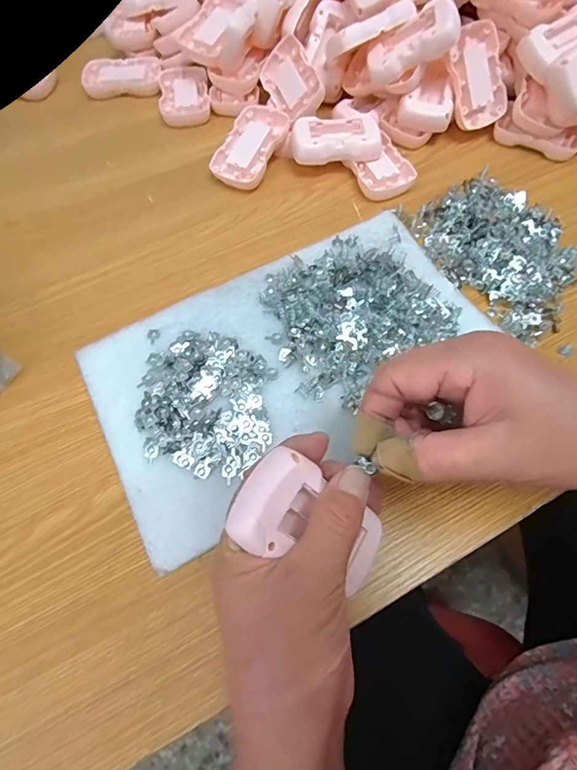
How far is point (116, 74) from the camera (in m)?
0.489
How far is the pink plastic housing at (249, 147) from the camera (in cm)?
42.6
